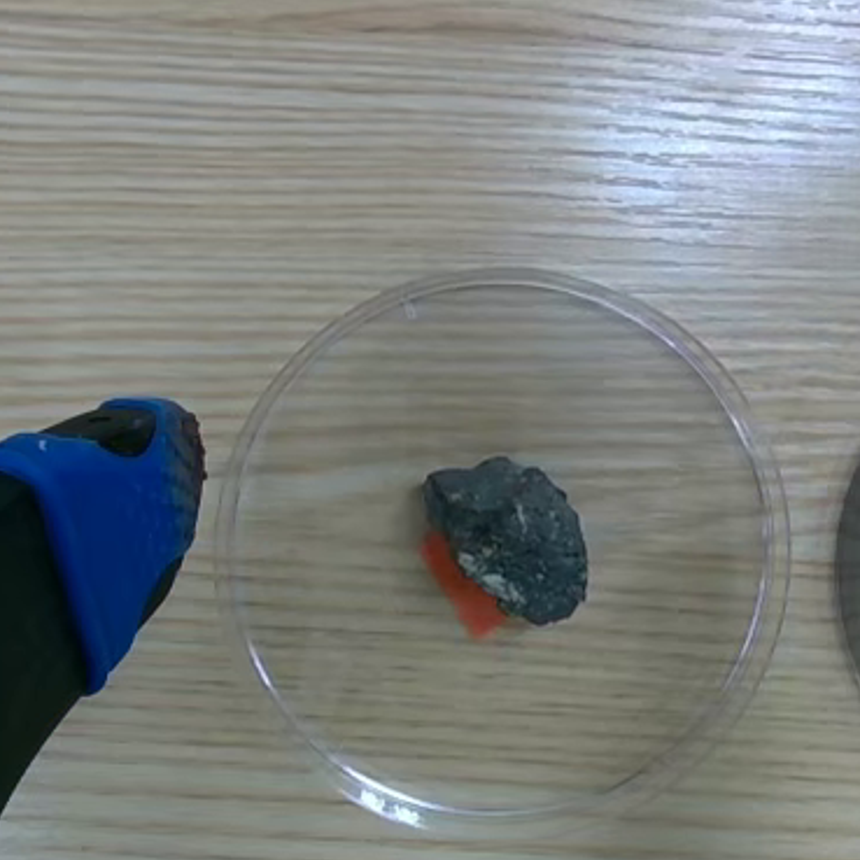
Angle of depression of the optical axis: 89 degrees
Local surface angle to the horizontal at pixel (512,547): 4 degrees
